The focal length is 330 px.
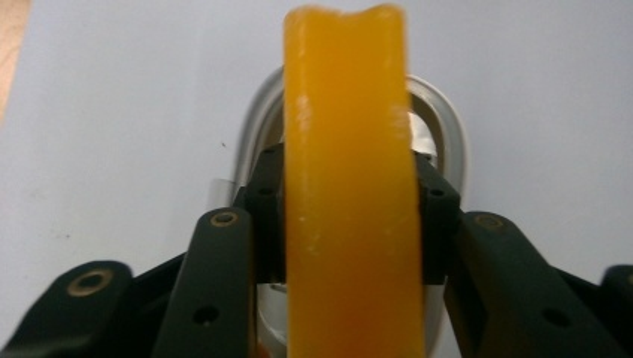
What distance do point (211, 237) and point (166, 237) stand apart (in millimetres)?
125

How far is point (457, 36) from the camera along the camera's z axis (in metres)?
0.175

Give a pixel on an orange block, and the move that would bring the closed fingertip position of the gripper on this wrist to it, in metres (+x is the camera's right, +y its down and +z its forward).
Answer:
(347,185), offset (0.003, 0.006, -0.030)

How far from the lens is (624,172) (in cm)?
16.5

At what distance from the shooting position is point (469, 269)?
0.069 m

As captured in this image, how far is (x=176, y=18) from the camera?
0.618 ft

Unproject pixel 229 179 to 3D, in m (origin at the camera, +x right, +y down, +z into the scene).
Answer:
(-0.048, 0.000, 0.178)

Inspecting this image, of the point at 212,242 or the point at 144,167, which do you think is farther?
the point at 144,167

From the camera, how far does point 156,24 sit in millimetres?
189

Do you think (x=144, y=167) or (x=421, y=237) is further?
(x=144, y=167)

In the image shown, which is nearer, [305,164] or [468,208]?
[305,164]

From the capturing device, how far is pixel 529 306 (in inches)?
2.04

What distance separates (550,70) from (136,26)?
0.765ft

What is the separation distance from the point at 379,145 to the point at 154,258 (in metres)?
0.152

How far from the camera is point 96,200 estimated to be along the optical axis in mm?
182

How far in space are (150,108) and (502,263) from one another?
188mm

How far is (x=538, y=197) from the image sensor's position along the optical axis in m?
0.166

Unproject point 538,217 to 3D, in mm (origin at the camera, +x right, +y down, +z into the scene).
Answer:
(114, 19, 166)
